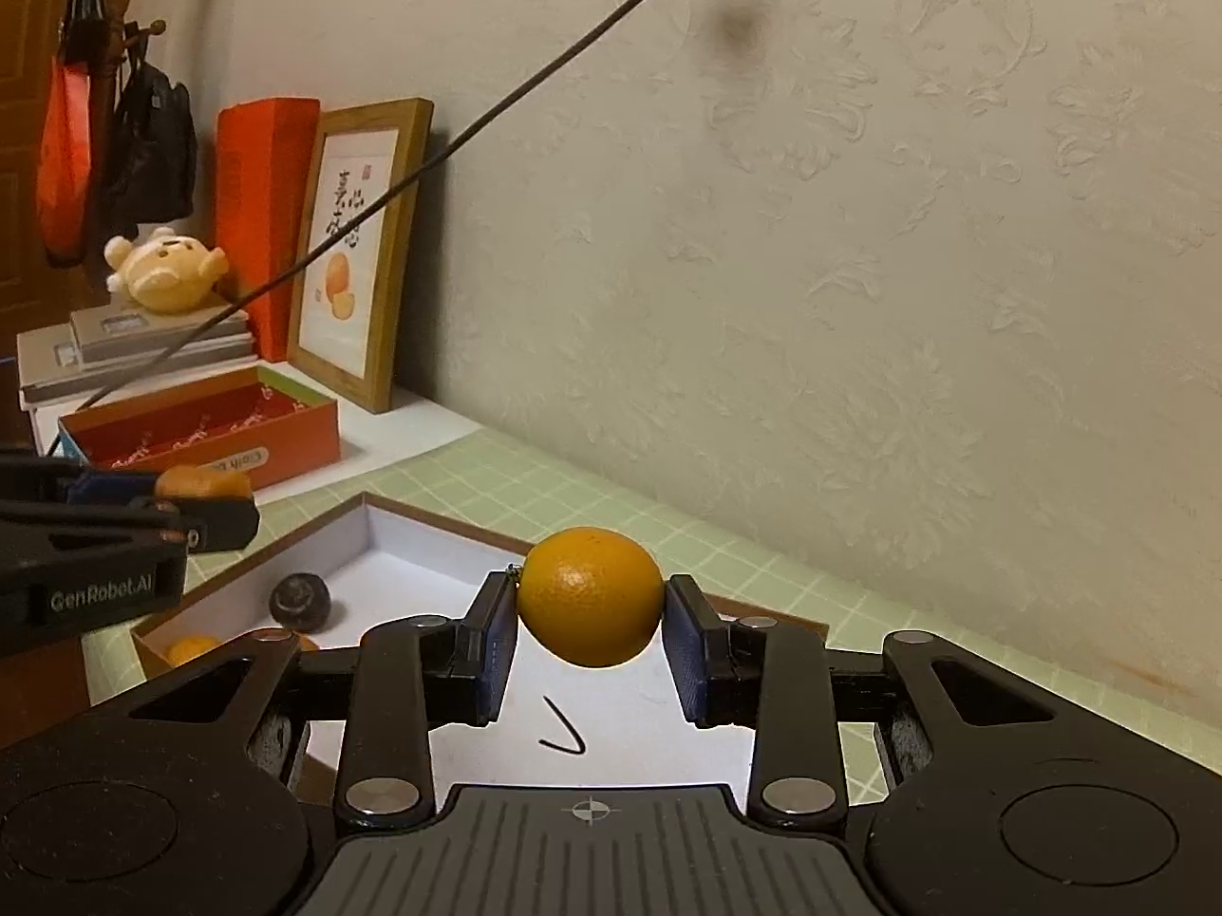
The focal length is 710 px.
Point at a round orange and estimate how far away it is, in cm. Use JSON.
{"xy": [589, 588], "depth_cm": 13.4}
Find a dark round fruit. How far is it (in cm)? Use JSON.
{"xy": [298, 602], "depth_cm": 40.0}
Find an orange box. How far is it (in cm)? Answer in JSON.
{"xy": [267, 139], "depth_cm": 83.2}
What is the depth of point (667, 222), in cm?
56.8
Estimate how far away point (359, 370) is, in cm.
78.5
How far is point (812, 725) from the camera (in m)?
0.070
